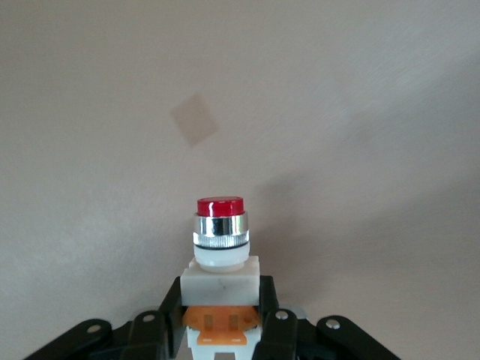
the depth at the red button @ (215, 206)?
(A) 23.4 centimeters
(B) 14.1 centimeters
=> (B)
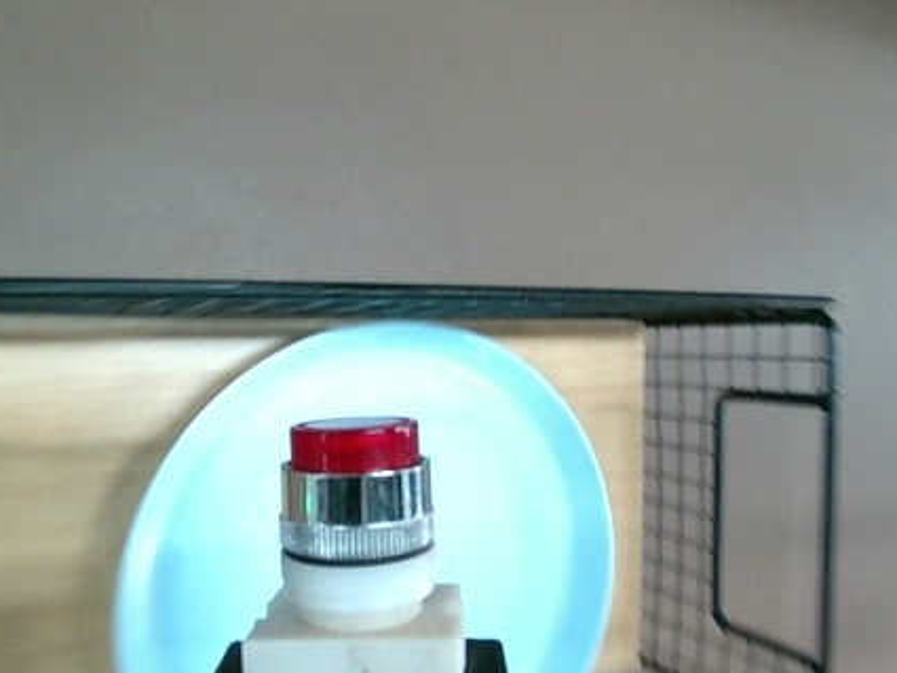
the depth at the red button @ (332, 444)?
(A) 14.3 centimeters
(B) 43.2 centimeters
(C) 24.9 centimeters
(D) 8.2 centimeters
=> (A)
